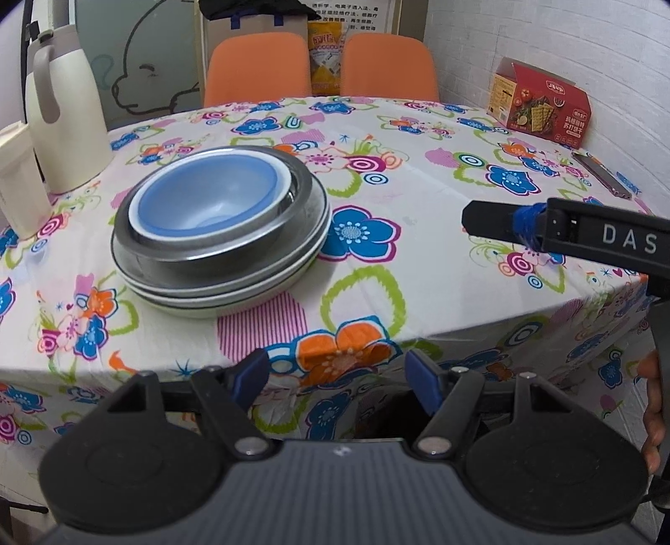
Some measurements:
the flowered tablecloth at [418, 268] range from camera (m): 0.242
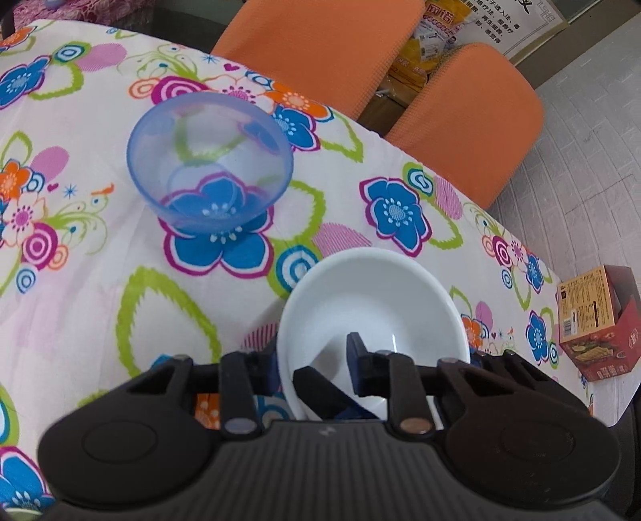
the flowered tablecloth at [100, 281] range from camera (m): 0.134
